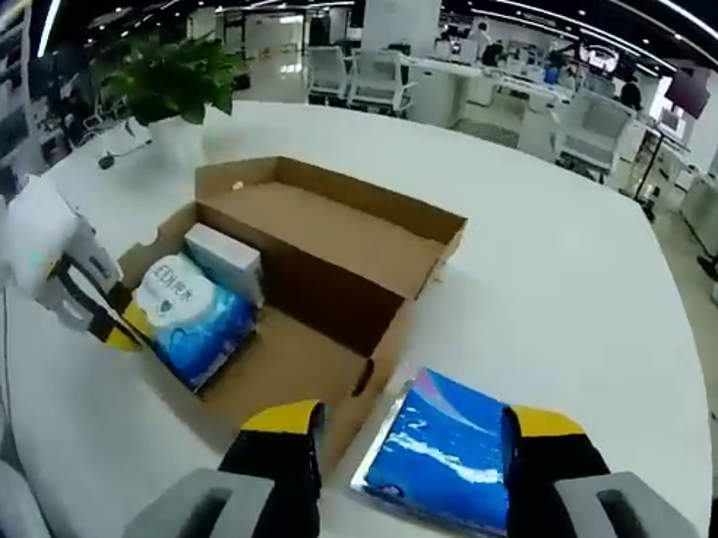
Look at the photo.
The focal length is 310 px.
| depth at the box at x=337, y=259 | 0.26 m |
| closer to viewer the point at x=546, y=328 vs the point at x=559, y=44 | the point at x=546, y=328 |
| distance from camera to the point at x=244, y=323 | 0.28 m |
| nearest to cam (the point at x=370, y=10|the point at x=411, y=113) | the point at x=411, y=113 |
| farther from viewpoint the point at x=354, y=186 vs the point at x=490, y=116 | the point at x=490, y=116 |
